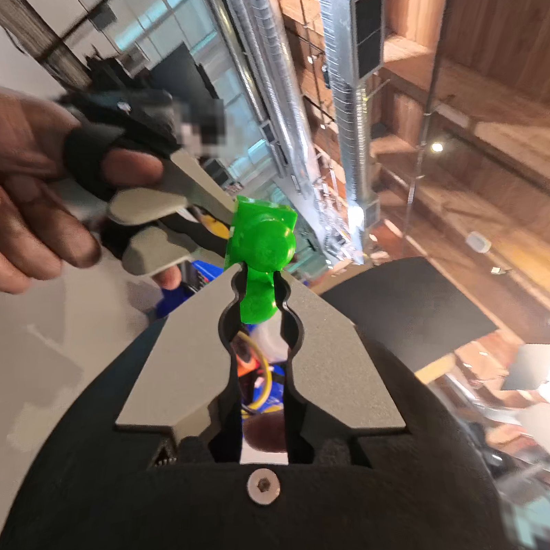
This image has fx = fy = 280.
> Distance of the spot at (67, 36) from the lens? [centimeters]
roughly 253.6 cm
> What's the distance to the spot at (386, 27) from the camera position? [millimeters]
roughly 3337 mm
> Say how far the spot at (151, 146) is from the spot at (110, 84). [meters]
roughly 4.273 m
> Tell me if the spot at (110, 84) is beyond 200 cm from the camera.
yes
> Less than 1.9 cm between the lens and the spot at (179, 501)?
no
